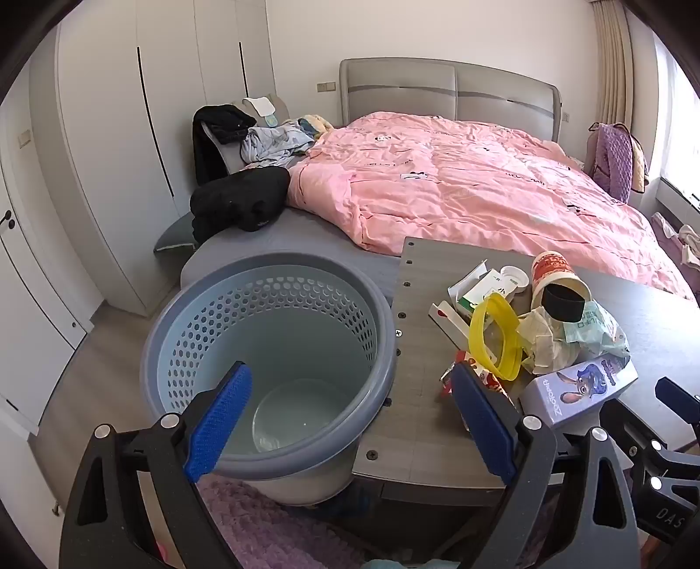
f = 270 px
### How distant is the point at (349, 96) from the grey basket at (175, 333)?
2259 mm

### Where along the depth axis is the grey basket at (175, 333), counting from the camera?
271 mm

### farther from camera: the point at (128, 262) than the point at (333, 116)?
No

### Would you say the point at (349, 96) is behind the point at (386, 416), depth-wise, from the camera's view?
Yes

